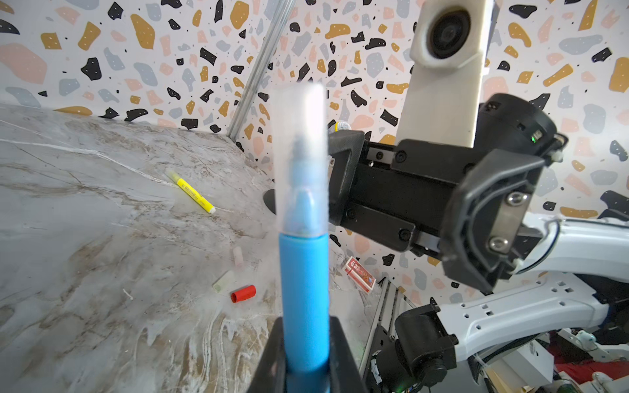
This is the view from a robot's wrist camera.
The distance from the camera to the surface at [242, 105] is 78.5cm.
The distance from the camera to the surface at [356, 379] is 6.1cm.
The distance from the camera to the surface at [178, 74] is 57.9cm.
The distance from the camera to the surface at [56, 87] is 42.8cm.
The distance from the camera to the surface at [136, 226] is 34.6cm.
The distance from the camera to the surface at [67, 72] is 42.7cm.
